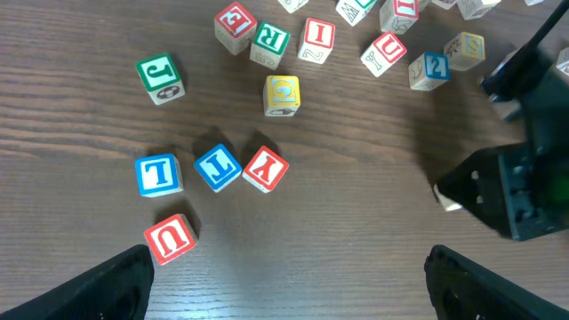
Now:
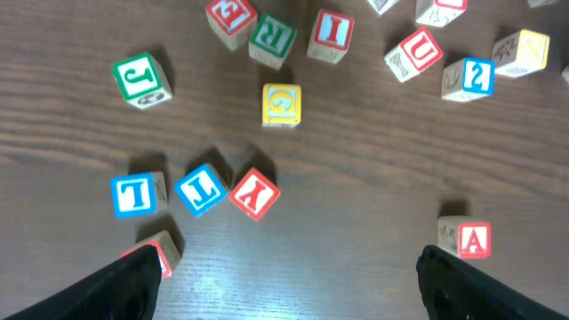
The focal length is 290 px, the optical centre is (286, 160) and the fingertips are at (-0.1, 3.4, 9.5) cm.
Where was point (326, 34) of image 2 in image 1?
[314, 36]
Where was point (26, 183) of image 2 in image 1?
[46, 176]
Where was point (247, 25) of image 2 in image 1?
[249, 31]
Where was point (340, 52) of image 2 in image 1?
[326, 50]
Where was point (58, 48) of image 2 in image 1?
[81, 56]
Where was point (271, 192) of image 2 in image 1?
[281, 165]
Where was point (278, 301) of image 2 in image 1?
[292, 276]
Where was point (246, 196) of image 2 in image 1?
[259, 169]
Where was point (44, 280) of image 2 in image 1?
[61, 271]
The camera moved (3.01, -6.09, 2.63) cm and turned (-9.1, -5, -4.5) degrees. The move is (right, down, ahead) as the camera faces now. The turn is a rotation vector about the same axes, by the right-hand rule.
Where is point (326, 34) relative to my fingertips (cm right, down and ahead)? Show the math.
Same point in image 1: (314, 36)
Lens distortion: small
With the camera's turn undone = (314, 36) rotated by (9.1, 5, 4.5) degrees = (356, -21)
Shift in y = -21 - 34 = -55 px
Pixels from centre = -21 - 160 = -181 px
Depth = (focal length × move down - pixels from centre × move ahead) / shift = (290 × (-6.09) - (-181) × 2.63) / (-55) = (-1766.1 - (-476.03)) / (-55) = -1290.07 / (-55) = 23.5 cm
Right of the camera = (x - centre x) × depth / focal length = (326 - 286) × 23.5 / 290 = 3.2 cm
Down from the camera = (y - centre y) × depth / focal length = (34 - 160) × 23.5 / 290 = -10.2 cm
From the fingertips = (right, down, depth) - fingertips = (3.2, -10.2, 23.5) - (-0.1, 3.4, 9.5) = (3.3, -13.6, 14.0) cm
Between the fingers? no
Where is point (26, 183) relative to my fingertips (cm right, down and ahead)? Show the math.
Same point in image 1: (46, 176)
Lens distortion: small
With the camera's turn undone = (46, 176) rotated by (9.1, 5, 4.5) degrees = (85, 113)
Shift in y = 113 - 183 = -70 px
Pixels from centre = 113 - 160 = -47 px
Depth = (focal length × move down - pixels from centre × move ahead) / shift = (290 × (-6.09) - (-47) × 2.63) / (-70) = (-1766.1 - (-123.61)) / (-70) = -1642.49 / (-70) = 23.5 cm
Right of the camera ≈ -21.4 cm
Down from the camera ≈ 1.9 cm
From the fingertips = (right, down, depth) - fingertips = (-21.4, 1.9, 23.5) - (-0.1, 3.4, 9.5) = (-21.3, -1.5, 14.0) cm
Between the fingers? no
